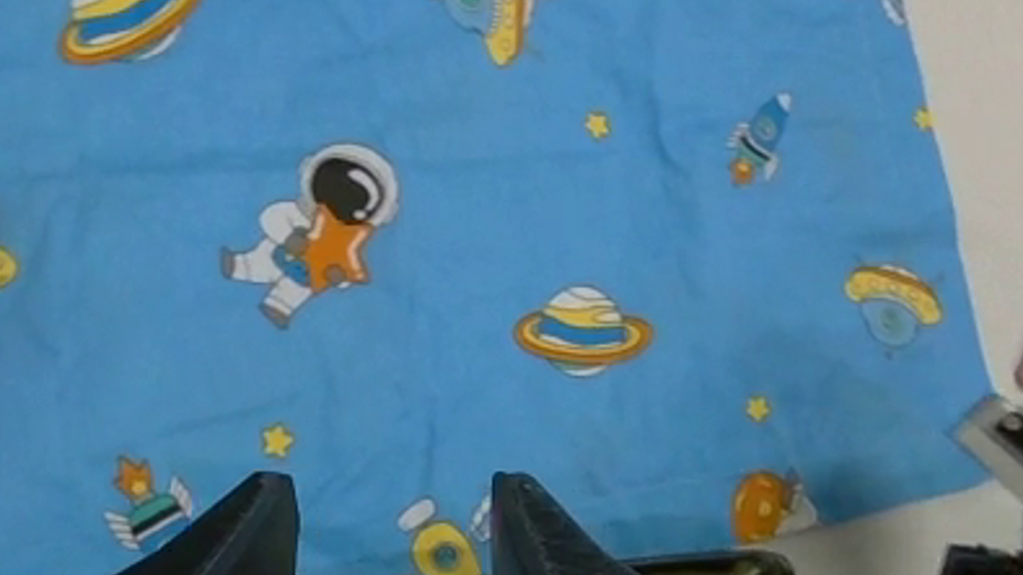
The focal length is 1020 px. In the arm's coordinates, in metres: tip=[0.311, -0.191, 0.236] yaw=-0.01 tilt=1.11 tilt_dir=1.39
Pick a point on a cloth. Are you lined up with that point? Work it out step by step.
Cloth: at (117, 130)
Where the gripper would land if it went straight down: (203, 537)
Error right in the picture ≈ -0.036 m
Error up in the picture ≈ 0.143 m
Picture right, in the arm's axes = (cos(yaw), sin(yaw)) = (cos(-0.01), sin(-0.01)) = (1.000, -0.010)
Picture up, in the arm's axes = (-sin(yaw), cos(yaw)) = (0.010, 1.000)
Move = error right × picture right + error up × picture up = -0.036 × (1.000, -0.010) + 0.143 × (0.010, 1.000) = (-0.035, 0.143) m
Target = tip + move = (0.311, -0.191) + (-0.035, 0.143) = (0.276, -0.048) m
Distance to move = √((-0.035)² + 0.143²) = 0.147 m
Lined up (within 0.02 m)? 0.147 ≥ 0.02, so no
